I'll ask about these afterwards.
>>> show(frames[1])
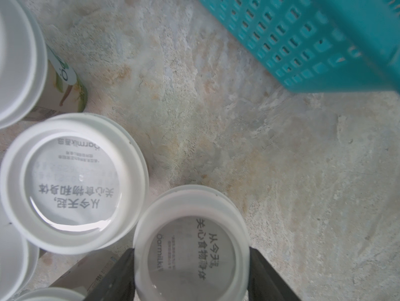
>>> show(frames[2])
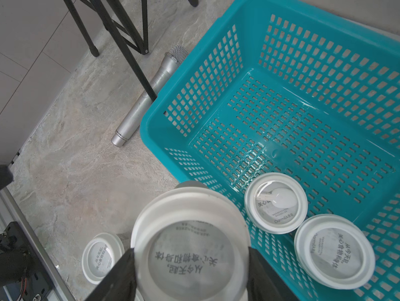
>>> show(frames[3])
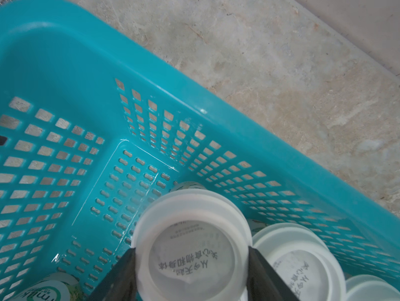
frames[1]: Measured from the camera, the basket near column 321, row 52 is 9.4 cm away.
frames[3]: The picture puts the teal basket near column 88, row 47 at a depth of 7.9 cm.
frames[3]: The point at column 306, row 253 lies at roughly 11.9 cm from the camera.
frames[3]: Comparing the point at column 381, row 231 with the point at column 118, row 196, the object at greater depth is the point at column 118, row 196.
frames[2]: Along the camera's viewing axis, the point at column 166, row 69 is 35.6 cm out.
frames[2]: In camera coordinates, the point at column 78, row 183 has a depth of 39.3 cm.
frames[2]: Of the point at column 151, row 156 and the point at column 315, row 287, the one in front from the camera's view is the point at column 315, row 287.
